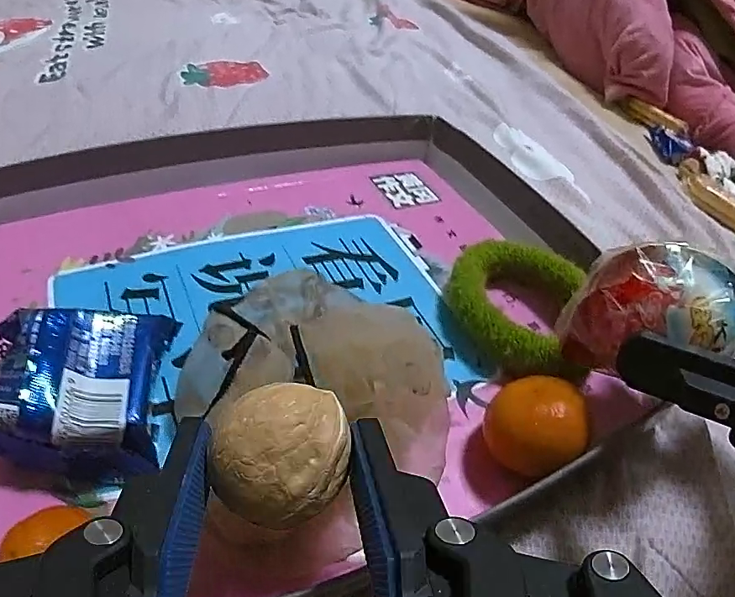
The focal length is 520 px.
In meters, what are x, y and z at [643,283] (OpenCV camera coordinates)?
(0.089, -0.005, 0.149)

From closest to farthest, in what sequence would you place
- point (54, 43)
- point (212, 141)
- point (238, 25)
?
point (212, 141) → point (54, 43) → point (238, 25)

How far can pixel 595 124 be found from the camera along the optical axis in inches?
16.91

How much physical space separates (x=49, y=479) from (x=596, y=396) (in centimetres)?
20.7

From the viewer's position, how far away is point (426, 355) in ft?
0.482

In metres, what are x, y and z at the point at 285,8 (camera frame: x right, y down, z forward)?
(-0.085, -0.338, 0.532)

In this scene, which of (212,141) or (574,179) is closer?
(212,141)

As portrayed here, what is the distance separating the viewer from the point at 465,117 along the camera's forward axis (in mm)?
404

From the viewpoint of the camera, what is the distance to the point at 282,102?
365 millimetres

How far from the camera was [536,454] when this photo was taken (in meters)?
0.154

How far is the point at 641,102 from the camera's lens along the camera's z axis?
0.541 metres

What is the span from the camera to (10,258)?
0.200 metres

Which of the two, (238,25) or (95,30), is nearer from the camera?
(95,30)

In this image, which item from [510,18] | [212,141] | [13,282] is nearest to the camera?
[13,282]

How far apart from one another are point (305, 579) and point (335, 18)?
572mm

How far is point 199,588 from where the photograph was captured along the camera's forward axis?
12.5cm

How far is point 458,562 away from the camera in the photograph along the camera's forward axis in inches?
2.84

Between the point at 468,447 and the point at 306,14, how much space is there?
528 millimetres

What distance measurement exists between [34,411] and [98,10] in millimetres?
510

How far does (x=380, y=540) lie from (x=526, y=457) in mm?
90

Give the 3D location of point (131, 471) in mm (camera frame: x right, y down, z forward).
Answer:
(-70, 53, 139)

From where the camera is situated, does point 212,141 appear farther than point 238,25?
No

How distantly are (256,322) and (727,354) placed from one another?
15.0 centimetres
